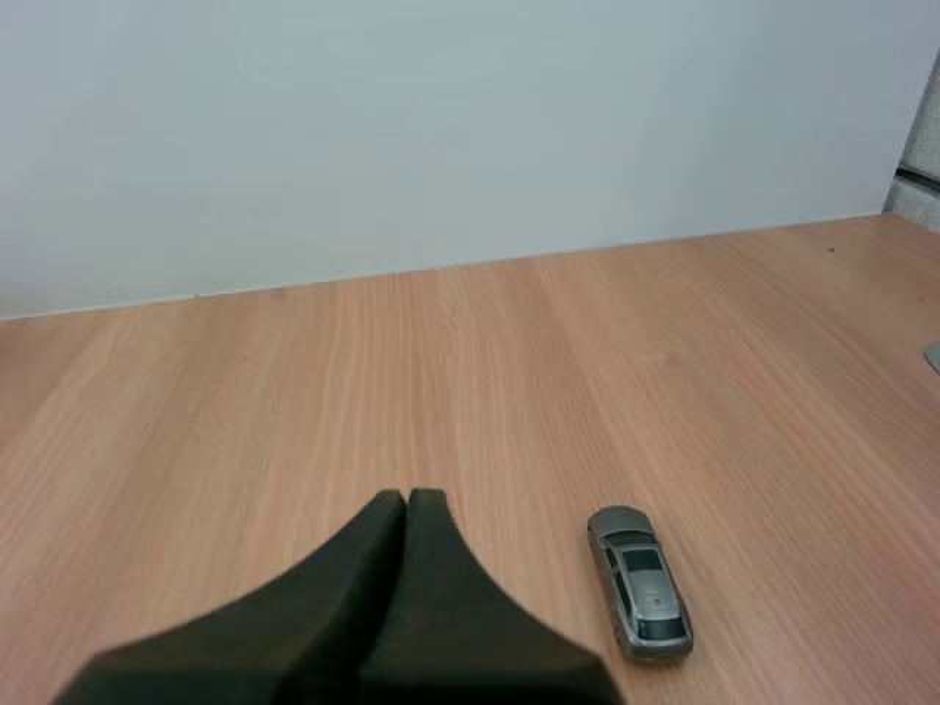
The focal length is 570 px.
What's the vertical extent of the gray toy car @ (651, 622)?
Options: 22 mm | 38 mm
22 mm
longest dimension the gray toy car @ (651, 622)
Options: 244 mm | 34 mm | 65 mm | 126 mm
65 mm
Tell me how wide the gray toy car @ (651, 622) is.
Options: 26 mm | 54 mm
26 mm
